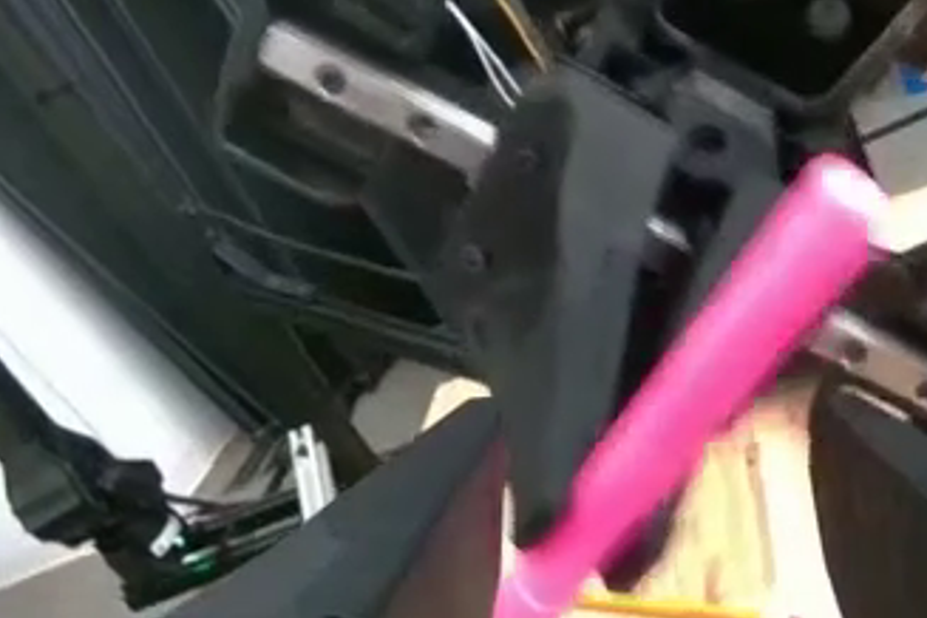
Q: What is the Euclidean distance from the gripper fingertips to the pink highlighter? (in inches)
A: 1
